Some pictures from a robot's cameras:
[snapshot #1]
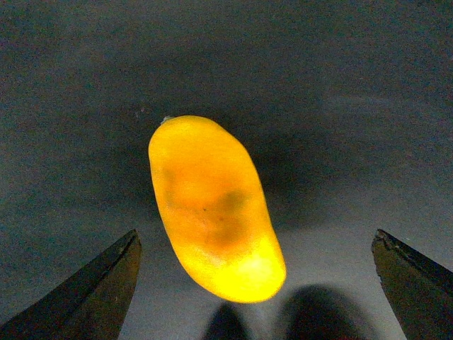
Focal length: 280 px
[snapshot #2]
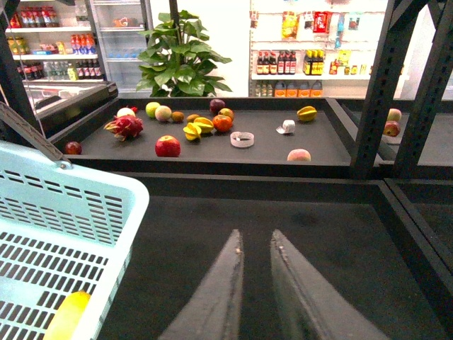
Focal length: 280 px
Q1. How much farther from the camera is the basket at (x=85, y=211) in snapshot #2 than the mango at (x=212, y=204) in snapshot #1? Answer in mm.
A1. 315 mm

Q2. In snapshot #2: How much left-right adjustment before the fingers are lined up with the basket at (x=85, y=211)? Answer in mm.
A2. 243 mm left

